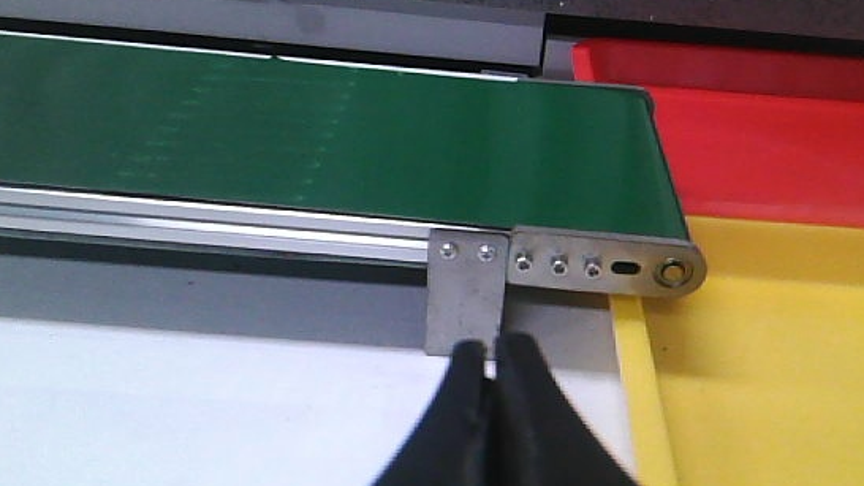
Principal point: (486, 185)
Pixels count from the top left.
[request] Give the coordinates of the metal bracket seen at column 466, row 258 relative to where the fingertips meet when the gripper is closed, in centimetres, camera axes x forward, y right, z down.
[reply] (20.7, -1.2, -0.2)
